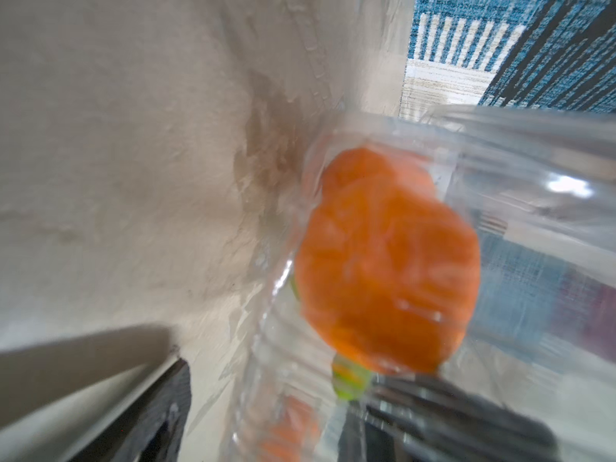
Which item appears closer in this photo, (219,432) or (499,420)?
(499,420)

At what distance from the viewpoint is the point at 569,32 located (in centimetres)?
24.7

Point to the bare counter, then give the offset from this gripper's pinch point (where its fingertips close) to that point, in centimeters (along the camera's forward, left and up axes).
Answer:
[87,160], offset (-4.9, 4.0, 6.0)

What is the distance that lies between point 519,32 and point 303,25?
0.305m

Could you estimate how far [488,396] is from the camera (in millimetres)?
600

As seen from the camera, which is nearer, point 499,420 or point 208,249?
point 499,420

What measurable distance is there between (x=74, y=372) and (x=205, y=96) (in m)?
0.071

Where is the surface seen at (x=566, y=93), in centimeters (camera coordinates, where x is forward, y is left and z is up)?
(31.1, -31.2, 15.5)

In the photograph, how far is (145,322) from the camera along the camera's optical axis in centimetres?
7.7

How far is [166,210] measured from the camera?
69 millimetres

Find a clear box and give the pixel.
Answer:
(547, 180)

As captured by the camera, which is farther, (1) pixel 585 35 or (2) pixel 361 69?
(1) pixel 585 35

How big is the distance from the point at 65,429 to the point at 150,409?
2.0 centimetres

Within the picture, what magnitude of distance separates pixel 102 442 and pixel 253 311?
0.097m

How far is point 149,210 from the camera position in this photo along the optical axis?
0.064 m

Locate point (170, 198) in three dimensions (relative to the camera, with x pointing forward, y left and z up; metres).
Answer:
(0.069, 0.037, 0.008)

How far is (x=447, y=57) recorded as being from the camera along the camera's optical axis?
329 millimetres

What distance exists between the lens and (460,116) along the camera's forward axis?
40.8 cm

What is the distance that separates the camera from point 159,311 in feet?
0.267
